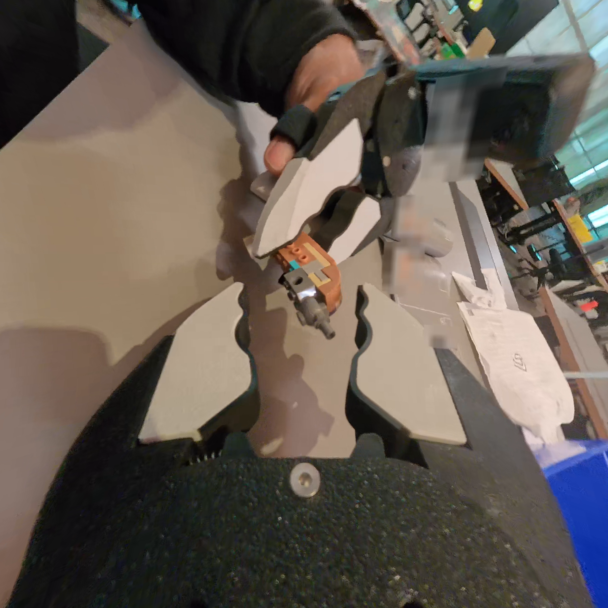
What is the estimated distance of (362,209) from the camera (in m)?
0.17

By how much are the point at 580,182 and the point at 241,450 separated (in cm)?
726.9

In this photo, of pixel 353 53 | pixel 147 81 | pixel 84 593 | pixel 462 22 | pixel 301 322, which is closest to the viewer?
pixel 84 593

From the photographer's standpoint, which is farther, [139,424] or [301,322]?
[301,322]

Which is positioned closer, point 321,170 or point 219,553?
point 219,553

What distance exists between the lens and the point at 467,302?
1.360ft

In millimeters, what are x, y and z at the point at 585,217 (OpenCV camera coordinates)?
(4140, -1270, 3753)

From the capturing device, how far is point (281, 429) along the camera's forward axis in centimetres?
17.1

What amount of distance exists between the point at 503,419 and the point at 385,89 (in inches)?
6.65

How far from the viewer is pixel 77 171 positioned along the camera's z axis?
155mm

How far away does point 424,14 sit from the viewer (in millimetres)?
3128

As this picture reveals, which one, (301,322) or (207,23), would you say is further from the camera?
(207,23)

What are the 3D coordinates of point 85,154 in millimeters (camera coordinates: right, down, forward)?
(-138, -94, 161)

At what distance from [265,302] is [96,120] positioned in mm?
168

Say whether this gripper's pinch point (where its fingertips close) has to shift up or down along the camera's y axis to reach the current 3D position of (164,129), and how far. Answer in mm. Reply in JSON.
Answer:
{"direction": "up", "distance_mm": 128}

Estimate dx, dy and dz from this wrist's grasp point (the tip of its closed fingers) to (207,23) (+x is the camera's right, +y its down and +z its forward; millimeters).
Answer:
(-74, -206, 52)

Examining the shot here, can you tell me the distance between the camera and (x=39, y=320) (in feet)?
0.40

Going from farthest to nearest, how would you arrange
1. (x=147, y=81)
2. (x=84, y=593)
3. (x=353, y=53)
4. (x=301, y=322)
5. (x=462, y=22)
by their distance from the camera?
(x=462, y=22)
(x=147, y=81)
(x=353, y=53)
(x=301, y=322)
(x=84, y=593)

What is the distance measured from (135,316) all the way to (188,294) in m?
0.03

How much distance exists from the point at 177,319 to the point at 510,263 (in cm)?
516.0

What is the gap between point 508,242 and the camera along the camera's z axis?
4142 millimetres

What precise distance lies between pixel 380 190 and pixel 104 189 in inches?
7.11

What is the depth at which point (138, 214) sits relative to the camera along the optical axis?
167 millimetres

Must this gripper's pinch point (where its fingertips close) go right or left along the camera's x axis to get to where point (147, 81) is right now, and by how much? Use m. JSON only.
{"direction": "left", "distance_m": 0.127}

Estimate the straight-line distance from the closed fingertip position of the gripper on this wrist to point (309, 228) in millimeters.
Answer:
75

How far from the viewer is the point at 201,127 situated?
224mm

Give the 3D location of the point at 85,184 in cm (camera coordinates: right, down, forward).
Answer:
(-13.3, -7.3, 15.5)
